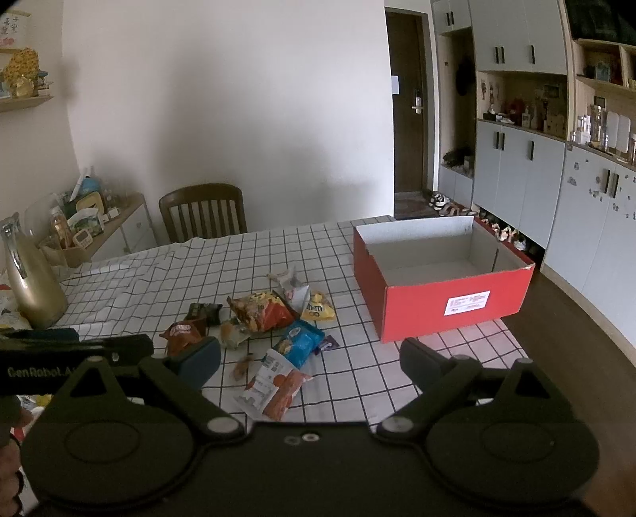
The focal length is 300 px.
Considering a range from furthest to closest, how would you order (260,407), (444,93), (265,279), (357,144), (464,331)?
(444,93) → (357,144) → (265,279) → (464,331) → (260,407)

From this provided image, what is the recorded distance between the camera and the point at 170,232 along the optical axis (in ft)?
4.478

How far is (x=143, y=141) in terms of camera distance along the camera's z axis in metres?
1.146

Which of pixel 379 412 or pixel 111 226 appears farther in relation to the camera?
pixel 111 226

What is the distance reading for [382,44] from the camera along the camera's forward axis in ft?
3.527

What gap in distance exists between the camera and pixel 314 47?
1.055 meters

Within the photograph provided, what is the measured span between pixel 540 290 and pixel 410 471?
7.169 feet

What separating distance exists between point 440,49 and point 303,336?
3.238 m

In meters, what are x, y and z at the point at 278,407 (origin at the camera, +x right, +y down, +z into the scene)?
(-0.041, 0.166, 0.334)

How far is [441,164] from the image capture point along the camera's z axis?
283.7cm

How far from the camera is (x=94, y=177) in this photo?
3.822 feet

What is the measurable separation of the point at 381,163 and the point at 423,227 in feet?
3.137

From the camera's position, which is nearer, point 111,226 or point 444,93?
point 111,226

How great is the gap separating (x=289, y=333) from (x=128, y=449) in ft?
1.278

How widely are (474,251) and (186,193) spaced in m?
1.229

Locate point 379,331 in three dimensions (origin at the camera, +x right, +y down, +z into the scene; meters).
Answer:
(0.104, 0.092, 0.437)

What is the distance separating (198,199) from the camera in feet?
4.276

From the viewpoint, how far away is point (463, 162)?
255.4 centimetres

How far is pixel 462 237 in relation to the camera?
1.911 ft

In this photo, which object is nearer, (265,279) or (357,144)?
(265,279)

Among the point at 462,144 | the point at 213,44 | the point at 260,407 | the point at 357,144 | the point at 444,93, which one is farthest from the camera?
the point at 462,144

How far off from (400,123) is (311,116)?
2.014 metres

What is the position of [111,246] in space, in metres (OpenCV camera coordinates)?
(-0.761, -0.094, 0.939)
